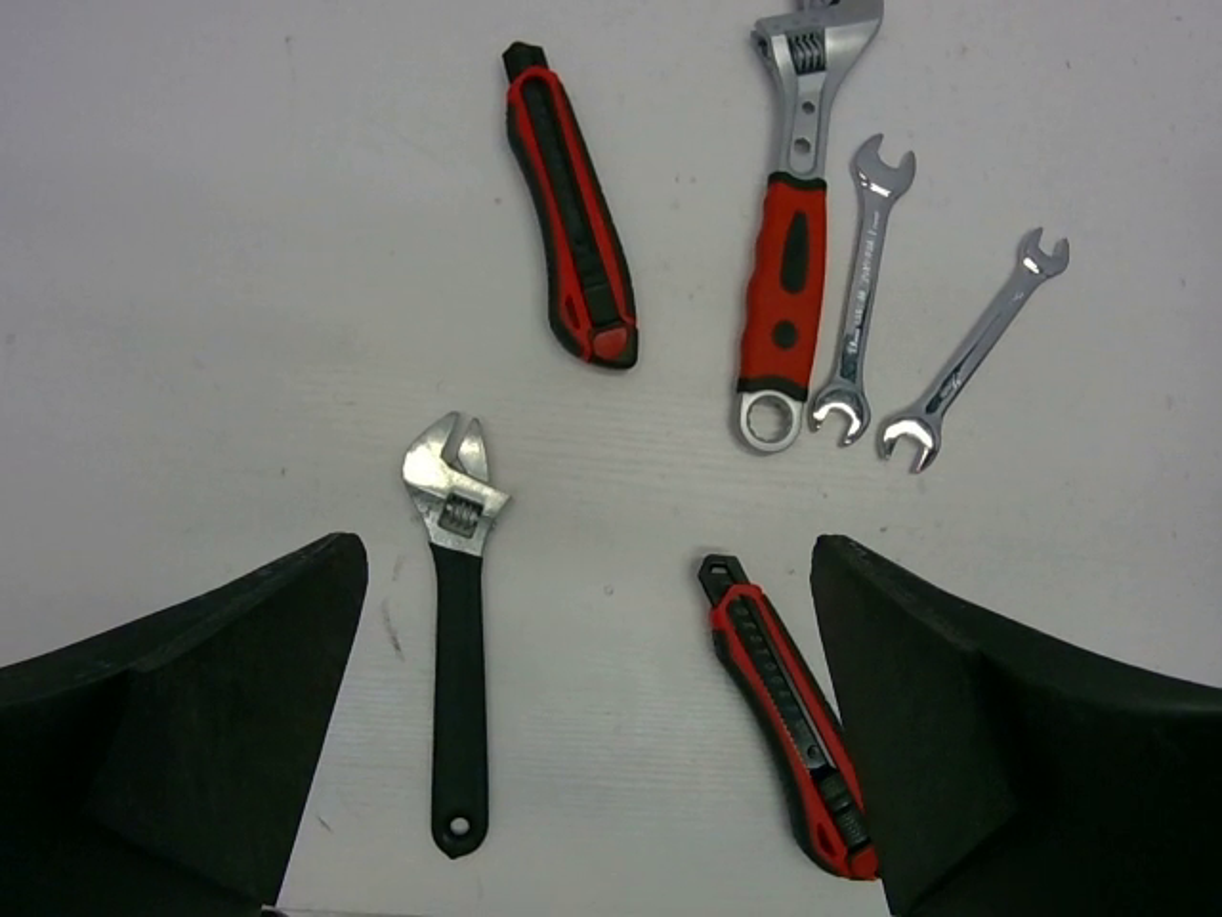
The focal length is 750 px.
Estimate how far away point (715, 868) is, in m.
0.33
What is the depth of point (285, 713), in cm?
11.5
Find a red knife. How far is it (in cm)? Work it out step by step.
Pixel: (787, 707)
Edge pixels: (720, 556), (859, 878)
Size in the image = sqrt((859 - 720)**2 + (878 - 556)**2) = 351 px
Physical size ~ 15.2 cm
Depth = focal length * physical size / size in the image = 750 * 15.2 / 351 = 32.5 cm
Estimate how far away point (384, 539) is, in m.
0.33
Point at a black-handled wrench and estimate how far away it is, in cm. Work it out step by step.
Pixel: (457, 652)
Edge pixels: (449, 413), (485, 836)
Size in the image = sqrt((485 - 449)**2 + (836 - 413)**2) = 425 px
Physical size ~ 18.3 cm
Depth = focal length * physical size / size in the image = 750 * 18.3 / 425 = 32.3 cm
